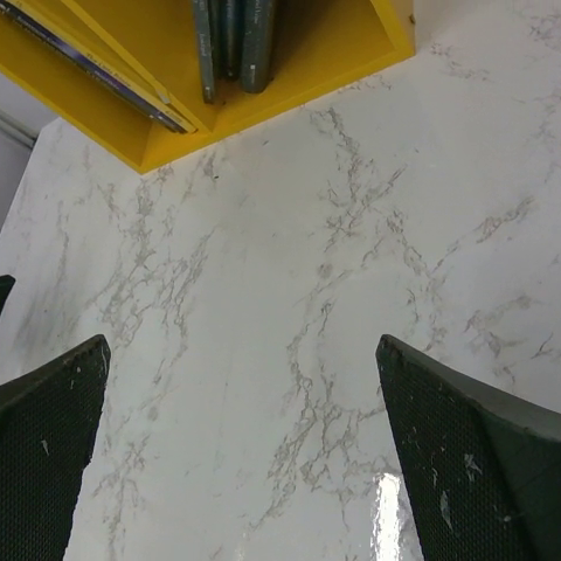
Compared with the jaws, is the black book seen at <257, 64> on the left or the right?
Right
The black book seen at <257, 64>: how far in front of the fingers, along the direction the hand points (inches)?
~14.0 inches
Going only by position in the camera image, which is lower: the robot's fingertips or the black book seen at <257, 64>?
The robot's fingertips
